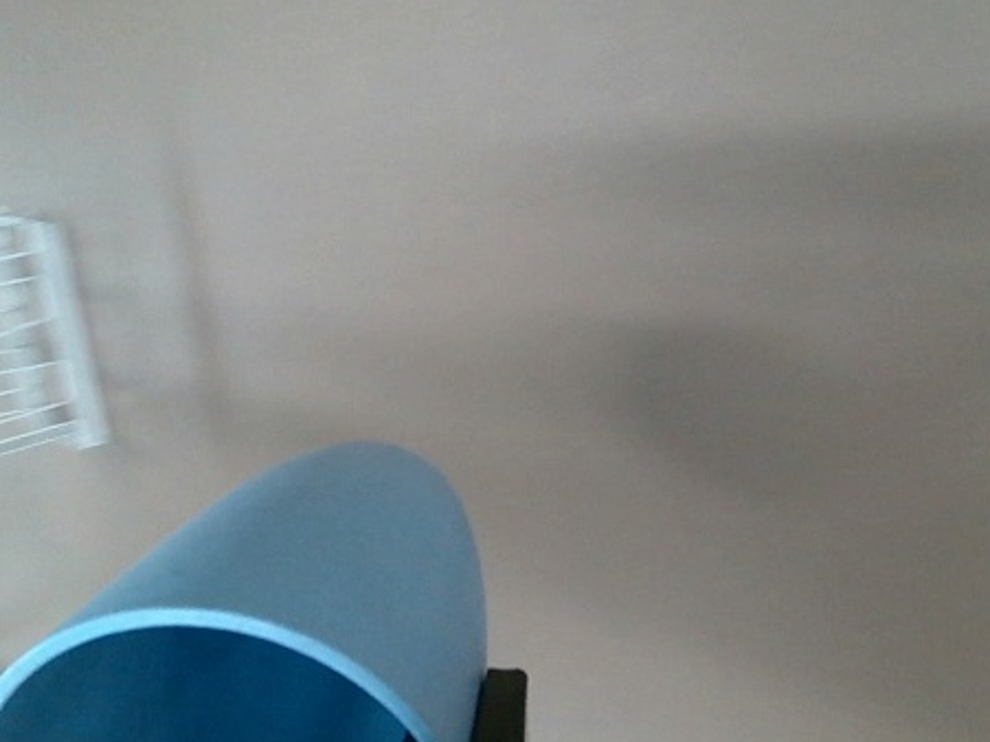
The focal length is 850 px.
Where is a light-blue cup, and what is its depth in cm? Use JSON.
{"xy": [297, 633], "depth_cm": 11.4}
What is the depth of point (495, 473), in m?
0.537
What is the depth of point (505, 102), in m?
0.450
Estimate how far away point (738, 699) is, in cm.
47.2
